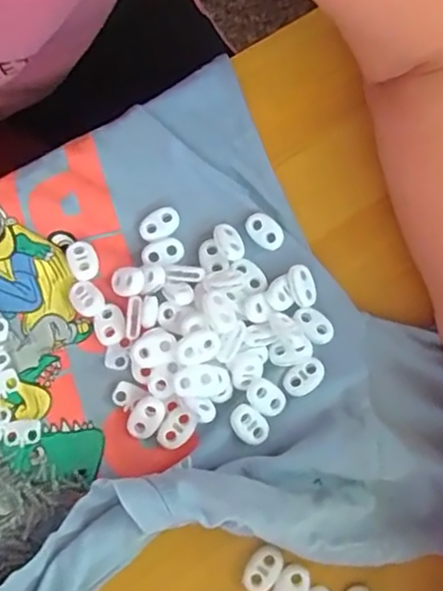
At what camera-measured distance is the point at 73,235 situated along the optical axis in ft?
1.08

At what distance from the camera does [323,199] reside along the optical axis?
340mm

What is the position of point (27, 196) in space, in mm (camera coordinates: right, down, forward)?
(-106, -55, 333)

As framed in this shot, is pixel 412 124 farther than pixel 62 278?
No

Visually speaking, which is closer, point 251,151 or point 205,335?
point 205,335

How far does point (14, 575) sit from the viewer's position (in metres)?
0.28

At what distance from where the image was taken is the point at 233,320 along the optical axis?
0.983 ft

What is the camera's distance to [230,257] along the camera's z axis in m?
0.32

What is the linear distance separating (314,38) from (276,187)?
89 mm

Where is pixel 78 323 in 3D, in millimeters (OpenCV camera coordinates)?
(-75, 14, 319)

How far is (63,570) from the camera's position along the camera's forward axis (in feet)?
0.93

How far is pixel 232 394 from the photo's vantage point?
309mm

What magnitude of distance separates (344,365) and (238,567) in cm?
11.1

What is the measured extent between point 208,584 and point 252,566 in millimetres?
24

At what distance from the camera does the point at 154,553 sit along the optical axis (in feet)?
1.01

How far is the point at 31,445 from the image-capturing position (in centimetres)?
31.2

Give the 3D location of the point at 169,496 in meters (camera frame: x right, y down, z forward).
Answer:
(-0.022, 0.087, 0.270)

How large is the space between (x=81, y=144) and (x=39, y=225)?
5.2 centimetres

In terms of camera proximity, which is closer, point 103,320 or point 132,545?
point 132,545

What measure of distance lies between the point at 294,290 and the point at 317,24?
0.15 metres

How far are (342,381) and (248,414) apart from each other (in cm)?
5.2
